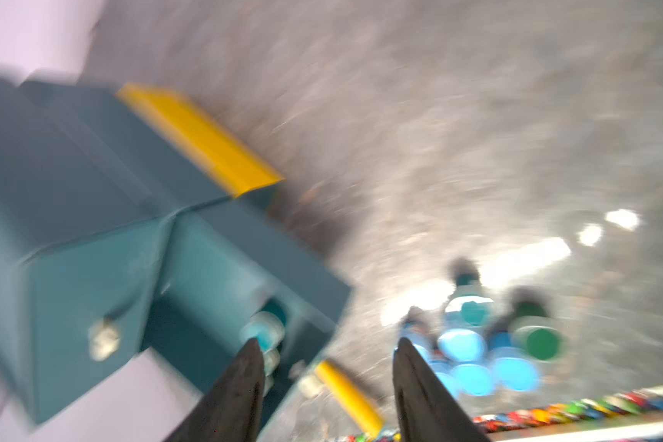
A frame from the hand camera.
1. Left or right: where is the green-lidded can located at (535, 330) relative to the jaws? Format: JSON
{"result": "right"}
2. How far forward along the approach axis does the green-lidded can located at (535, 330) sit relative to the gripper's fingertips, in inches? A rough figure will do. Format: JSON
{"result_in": 3}
